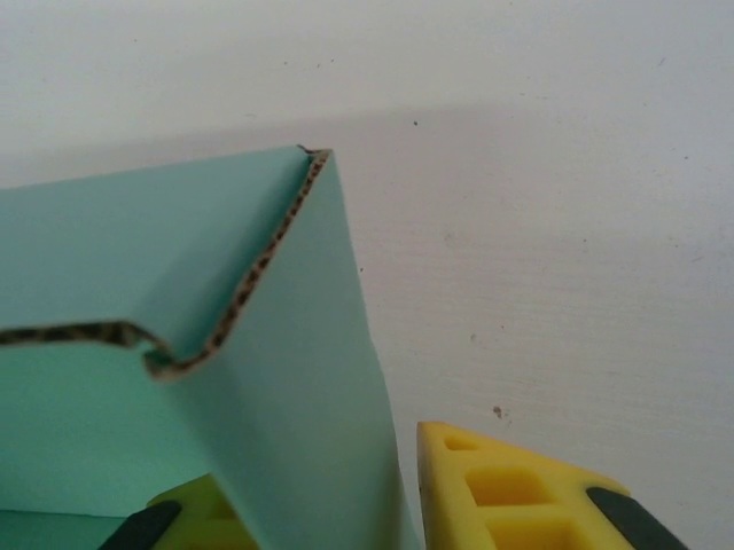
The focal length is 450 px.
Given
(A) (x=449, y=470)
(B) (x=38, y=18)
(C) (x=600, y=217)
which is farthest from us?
(B) (x=38, y=18)

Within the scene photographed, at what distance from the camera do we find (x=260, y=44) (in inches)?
6.84

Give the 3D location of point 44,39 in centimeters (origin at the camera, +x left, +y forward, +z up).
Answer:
(15.0, 20.5, 10.9)

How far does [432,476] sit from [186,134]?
151 mm

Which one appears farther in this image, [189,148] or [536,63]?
[189,148]

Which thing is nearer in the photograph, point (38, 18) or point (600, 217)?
point (600, 217)

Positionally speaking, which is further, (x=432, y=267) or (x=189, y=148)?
(x=189, y=148)

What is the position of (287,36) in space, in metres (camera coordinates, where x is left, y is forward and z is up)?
(0.032, 0.172, 0.092)

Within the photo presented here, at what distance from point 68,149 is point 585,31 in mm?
197

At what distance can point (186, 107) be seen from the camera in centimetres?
17.2

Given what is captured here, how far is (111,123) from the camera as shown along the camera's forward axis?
0.586 feet

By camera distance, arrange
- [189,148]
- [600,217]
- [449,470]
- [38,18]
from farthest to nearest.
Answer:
[38,18], [189,148], [600,217], [449,470]

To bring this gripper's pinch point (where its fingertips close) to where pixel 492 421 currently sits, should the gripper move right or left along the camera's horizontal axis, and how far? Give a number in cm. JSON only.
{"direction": "right", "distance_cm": 3.1}

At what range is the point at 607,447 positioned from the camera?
0.11 metres

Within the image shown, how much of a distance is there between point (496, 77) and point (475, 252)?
6.2 centimetres

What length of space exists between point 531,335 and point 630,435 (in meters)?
0.03

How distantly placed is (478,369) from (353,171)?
74mm

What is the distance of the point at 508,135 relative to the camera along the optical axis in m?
0.14

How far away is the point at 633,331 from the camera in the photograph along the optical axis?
0.373ft

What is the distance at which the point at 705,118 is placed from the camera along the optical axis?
0.13m

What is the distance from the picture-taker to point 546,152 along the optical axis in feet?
0.44

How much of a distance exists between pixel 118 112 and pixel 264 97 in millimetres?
64

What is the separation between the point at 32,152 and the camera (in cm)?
18.3

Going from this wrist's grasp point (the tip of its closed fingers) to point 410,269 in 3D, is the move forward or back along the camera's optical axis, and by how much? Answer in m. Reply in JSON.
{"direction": "forward", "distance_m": 0.039}

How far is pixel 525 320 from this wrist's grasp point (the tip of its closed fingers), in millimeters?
55

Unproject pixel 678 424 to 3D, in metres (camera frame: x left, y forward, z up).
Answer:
(-0.074, 0.106, -0.036)

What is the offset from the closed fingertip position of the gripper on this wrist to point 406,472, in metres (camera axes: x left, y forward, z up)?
(-0.009, 0.023, -0.016)
